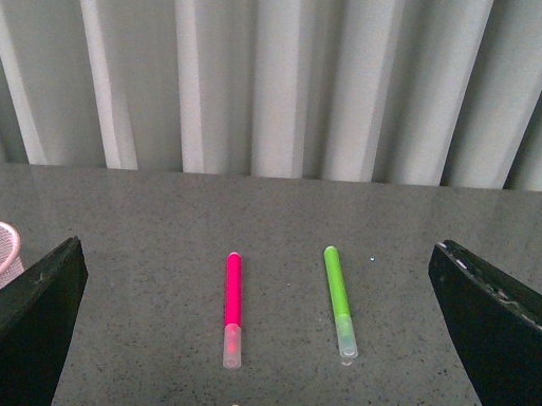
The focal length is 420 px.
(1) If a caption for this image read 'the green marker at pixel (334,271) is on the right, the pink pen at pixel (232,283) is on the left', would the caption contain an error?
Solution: No.
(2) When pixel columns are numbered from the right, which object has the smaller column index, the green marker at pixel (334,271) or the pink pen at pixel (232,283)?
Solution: The green marker.
